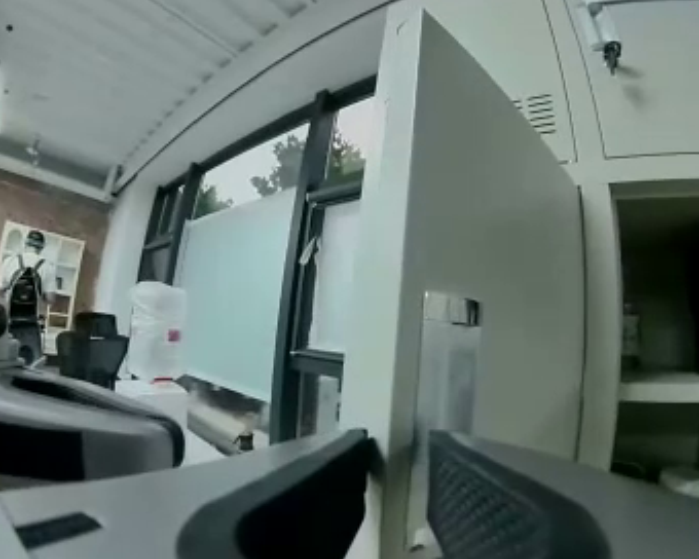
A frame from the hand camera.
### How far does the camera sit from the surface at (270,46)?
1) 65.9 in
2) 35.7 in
1)

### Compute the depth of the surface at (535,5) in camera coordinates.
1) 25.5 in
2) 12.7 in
2)

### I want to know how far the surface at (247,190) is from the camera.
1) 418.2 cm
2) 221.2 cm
2)

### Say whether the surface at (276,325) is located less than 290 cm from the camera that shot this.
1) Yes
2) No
1)

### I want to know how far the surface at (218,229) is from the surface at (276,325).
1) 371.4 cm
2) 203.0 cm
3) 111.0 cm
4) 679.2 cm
3)

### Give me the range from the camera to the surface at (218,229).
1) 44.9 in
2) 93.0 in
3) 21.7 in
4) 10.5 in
2)

